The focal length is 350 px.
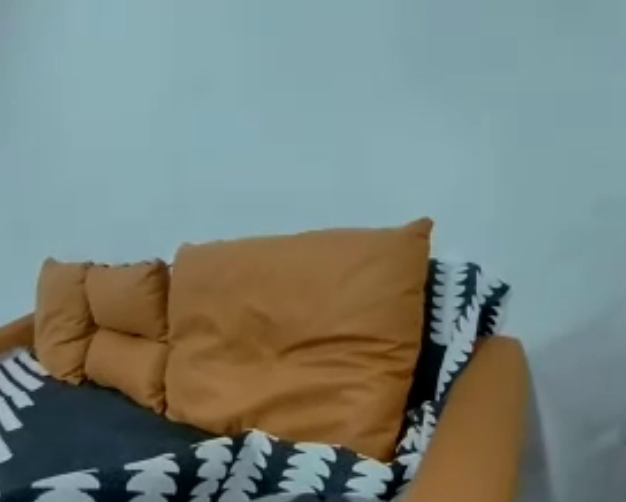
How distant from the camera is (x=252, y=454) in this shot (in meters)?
0.294

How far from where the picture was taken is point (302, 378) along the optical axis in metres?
0.441

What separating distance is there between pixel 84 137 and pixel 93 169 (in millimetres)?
97

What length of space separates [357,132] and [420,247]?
22.4cm

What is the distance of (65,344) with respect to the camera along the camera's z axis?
87.2 cm

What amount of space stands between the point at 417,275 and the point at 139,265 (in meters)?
0.604

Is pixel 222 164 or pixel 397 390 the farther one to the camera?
pixel 222 164

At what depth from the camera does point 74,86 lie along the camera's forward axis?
85.5 centimetres

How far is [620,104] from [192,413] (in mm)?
814

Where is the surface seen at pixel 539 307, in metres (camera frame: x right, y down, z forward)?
(0.345, 0.075, 0.468)

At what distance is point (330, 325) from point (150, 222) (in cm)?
57.1

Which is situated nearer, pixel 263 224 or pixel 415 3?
pixel 415 3

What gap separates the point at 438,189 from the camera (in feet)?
1.674

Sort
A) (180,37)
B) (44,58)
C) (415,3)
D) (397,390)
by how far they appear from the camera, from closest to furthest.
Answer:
(397,390) → (415,3) → (180,37) → (44,58)

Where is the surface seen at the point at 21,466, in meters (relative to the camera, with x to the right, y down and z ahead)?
(-0.602, 0.400, 0.505)

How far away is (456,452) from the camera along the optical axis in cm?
28.1

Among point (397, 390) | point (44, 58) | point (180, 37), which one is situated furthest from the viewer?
point (44, 58)

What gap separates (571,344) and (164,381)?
77.6cm

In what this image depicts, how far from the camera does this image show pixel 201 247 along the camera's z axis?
643 mm

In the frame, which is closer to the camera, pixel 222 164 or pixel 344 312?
pixel 344 312

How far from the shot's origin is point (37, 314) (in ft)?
3.228

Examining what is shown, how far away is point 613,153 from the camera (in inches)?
15.09

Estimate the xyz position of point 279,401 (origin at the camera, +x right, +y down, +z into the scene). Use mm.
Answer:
(-48, 206, 449)
